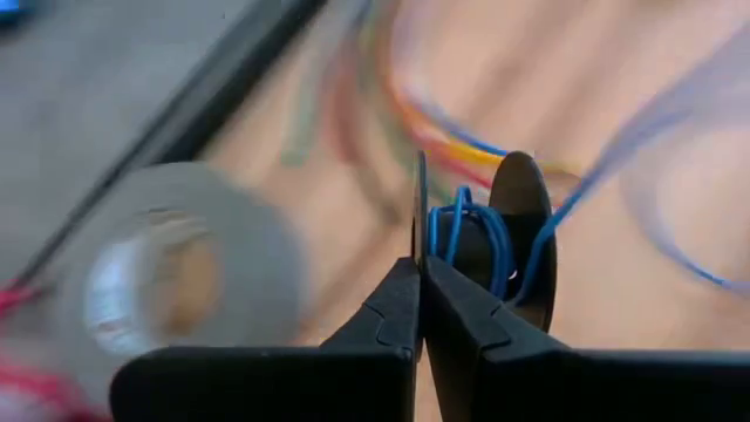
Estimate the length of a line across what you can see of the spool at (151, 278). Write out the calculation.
Real size ≈ 13.8 cm
Opposite edges: (56, 313), (286, 230)
Apparent size = √((286 - 56)² + (313 - 230)²) = 245 px
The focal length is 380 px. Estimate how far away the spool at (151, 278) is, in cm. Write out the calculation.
Distance = focal length · real size / apparent size = 380 · 13.8 / 245 = 21.4 cm
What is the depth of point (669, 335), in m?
0.182
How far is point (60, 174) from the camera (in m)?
1.571
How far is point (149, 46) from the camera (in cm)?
167.2
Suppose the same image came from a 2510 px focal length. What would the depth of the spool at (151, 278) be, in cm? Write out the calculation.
Distance = focal length · real size / apparent size = 2510 · 13.8 / 245 = 141.4 cm
